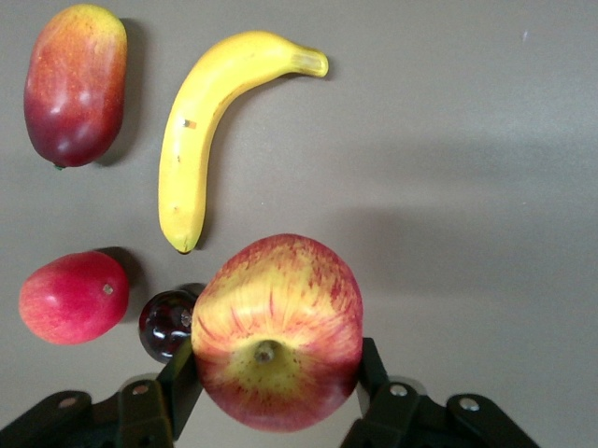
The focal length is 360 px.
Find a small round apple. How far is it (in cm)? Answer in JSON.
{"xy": [73, 299], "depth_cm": 27.4}
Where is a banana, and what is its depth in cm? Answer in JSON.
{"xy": [248, 60], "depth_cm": 25.5}
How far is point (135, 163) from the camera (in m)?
0.315
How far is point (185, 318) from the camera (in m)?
0.289
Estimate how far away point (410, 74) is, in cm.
27.4
